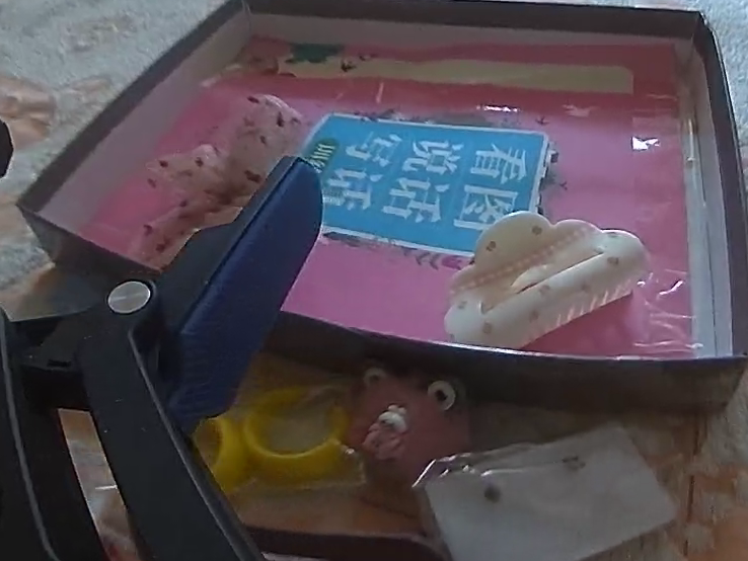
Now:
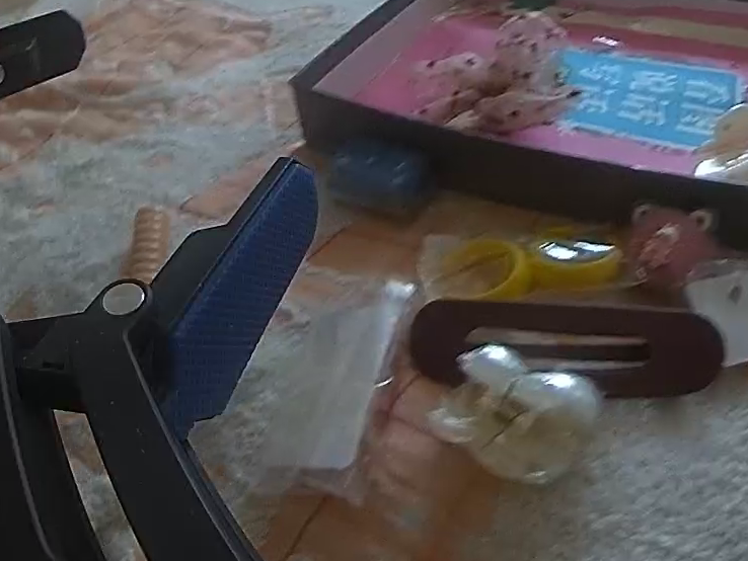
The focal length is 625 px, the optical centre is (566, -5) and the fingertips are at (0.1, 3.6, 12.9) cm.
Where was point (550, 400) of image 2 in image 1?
out of view
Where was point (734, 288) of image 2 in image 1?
[488, 488]
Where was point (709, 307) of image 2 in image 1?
[453, 517]
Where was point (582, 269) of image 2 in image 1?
[295, 461]
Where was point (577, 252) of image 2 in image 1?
[293, 435]
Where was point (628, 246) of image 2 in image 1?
[352, 430]
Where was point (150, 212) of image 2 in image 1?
out of view
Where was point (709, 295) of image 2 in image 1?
[455, 499]
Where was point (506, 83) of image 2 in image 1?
[241, 185]
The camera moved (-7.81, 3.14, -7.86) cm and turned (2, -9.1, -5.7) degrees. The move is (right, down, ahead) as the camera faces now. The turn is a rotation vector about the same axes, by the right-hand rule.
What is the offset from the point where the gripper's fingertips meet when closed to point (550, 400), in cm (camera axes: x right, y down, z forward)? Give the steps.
Match in image 1: out of view, so can't triangulate
Depth by eye ≈ 14.8 cm
Right of the camera ≈ -0.5 cm
Down from the camera ≈ 11.3 cm
Offset = (right, down, depth) - fingertips = (-0.5, 11.3, 14.8) - (0.1, 3.6, 12.9) = (-0.6, 7.7, 1.9) cm
Would closing now pinch that exact spot? no
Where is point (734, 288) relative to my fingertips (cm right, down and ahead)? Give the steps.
Match in image 1: (488, 488)
Lens distortion: too large to triangulate
Depth by eye ≈ 21.2 cm
Right of the camera ≈ 6.4 cm
Down from the camera ≈ 11.1 cm
Offset = (right, down, depth) - fingertips = (6.4, 11.1, 21.2) - (0.1, 3.6, 12.9) = (6.3, 7.5, 8.3) cm
Would closing now pinch that exact spot? no
